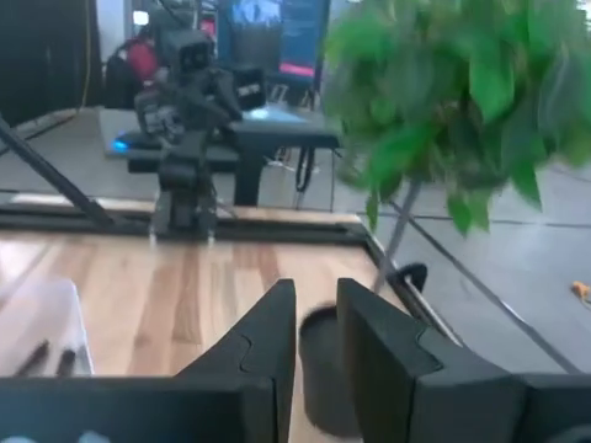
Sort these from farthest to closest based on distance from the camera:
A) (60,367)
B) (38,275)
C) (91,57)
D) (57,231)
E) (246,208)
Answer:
(91,57), (246,208), (57,231), (38,275), (60,367)

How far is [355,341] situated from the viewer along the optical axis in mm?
87

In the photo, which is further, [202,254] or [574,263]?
[574,263]

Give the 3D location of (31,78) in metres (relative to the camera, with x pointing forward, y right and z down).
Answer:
(4.219, -2.893, -1.571)

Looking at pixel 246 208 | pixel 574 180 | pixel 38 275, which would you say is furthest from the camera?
pixel 574 180

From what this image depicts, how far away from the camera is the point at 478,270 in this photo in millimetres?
2999

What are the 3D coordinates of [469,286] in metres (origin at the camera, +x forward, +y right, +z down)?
(2.805, 1.196, 0.446)

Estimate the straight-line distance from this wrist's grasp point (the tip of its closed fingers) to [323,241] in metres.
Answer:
0.722

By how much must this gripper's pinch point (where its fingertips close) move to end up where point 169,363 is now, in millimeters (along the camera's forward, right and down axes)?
(353, -154, 148)

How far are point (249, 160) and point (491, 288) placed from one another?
2.267m

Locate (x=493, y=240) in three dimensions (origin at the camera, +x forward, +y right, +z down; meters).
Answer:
(3.566, 1.721, 0.167)

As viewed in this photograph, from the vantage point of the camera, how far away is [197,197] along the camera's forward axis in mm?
748

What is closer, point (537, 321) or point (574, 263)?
point (537, 321)

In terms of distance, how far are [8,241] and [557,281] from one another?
3389mm

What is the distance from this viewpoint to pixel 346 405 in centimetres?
39.2

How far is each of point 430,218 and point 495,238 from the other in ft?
1.940

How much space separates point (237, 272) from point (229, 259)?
0.151 feet

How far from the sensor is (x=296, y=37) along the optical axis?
3.552ft

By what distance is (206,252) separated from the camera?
28.40 inches

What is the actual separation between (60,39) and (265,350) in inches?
217.55

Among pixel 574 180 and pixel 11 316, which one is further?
pixel 574 180

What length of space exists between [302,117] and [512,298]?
2.124 m

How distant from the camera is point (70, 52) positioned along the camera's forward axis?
4593 millimetres

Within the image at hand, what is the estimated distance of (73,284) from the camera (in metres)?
0.573

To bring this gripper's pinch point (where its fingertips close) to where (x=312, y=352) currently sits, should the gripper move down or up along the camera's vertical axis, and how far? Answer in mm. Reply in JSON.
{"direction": "down", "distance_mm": 109}

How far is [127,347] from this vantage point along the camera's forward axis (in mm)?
476

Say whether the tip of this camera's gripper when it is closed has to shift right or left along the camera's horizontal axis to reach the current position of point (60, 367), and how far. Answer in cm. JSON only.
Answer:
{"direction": "left", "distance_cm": 26.7}
